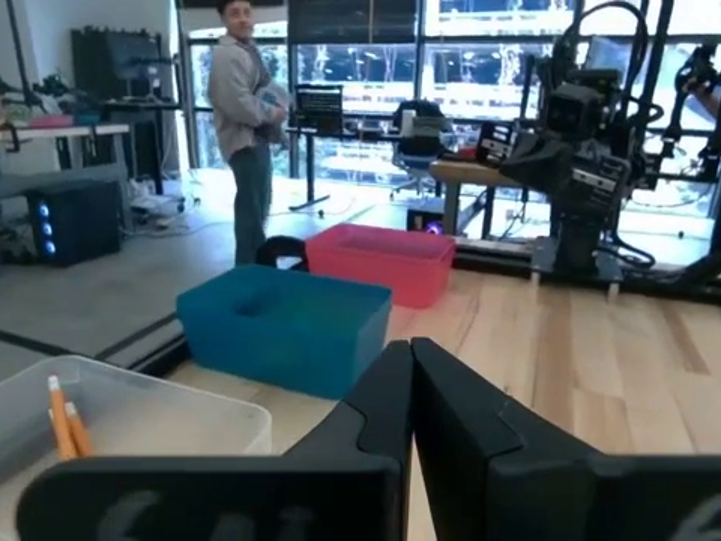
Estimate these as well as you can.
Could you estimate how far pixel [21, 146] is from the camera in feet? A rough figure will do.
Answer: 10 feet
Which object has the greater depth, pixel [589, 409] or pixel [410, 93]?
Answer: Pixel [410, 93]
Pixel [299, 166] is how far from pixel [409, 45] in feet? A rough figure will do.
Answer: 5 feet
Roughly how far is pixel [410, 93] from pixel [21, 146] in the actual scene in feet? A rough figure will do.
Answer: 9 feet
